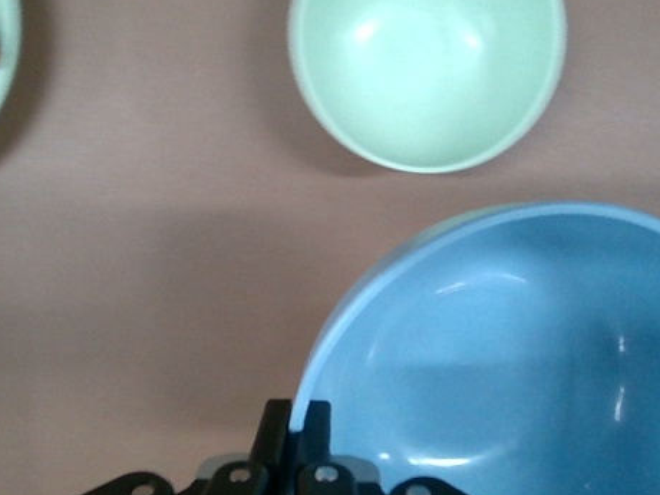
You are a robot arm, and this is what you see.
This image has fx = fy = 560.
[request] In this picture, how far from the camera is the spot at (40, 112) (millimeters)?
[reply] 322
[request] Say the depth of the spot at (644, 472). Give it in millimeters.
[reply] 177
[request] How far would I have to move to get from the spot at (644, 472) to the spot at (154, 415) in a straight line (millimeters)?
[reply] 276
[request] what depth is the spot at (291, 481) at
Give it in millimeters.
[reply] 135
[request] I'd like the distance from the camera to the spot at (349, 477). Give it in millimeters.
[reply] 119
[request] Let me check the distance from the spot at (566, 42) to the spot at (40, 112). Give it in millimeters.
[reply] 314
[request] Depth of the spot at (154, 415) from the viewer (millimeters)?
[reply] 351
